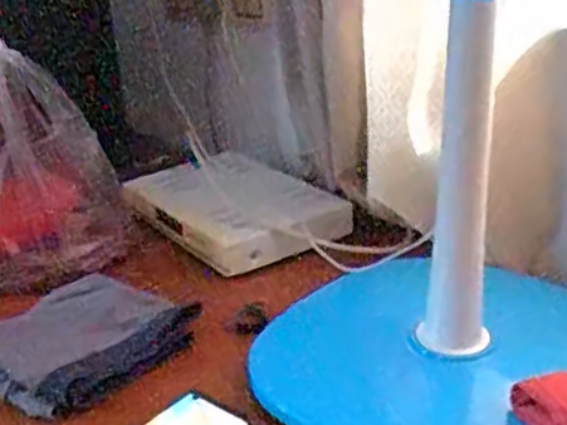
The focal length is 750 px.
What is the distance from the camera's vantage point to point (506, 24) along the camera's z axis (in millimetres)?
734

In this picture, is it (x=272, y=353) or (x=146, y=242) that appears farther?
(x=146, y=242)

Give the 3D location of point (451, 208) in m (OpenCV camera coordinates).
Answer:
(0.130, -0.003, 0.602)

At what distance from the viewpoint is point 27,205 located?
0.81m

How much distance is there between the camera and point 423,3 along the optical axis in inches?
26.68

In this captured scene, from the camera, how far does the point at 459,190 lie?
1.956ft

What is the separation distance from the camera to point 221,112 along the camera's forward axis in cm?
104.6

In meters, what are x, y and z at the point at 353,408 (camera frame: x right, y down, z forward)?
(0.060, 0.169, 0.646)

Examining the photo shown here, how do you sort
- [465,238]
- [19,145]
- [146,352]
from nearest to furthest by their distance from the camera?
1. [465,238]
2. [146,352]
3. [19,145]

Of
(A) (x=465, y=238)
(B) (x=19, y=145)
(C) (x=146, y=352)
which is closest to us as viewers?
(A) (x=465, y=238)

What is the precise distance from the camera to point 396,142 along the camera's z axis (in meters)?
0.79

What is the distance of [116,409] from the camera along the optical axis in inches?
25.59

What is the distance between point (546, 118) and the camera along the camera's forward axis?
77.7cm

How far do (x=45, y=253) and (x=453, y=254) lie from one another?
0.46 m

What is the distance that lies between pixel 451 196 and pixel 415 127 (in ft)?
0.62

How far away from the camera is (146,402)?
25.93 inches

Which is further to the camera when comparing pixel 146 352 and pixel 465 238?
pixel 146 352

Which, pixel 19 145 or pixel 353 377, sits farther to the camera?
pixel 19 145

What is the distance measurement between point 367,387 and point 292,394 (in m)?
0.07

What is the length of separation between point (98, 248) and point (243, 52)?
34.5cm

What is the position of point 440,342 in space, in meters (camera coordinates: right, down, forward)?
(0.130, 0.110, 0.638)

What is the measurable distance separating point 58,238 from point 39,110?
0.482 ft

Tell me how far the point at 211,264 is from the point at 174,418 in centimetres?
26.7
